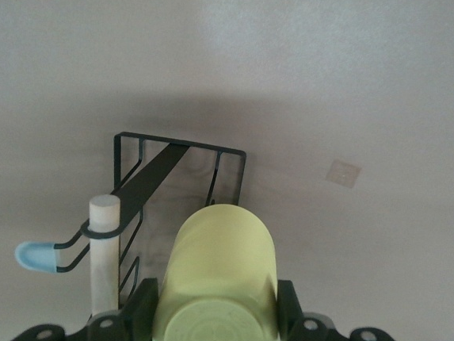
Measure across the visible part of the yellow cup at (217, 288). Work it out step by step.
Actual span: about 5.4 cm
Opposite edges: (162, 288), (276, 288)
Span in pixels = 276 - 162 = 114 px
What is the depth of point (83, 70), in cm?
28.9
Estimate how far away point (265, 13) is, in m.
0.263
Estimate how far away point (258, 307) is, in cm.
13.2
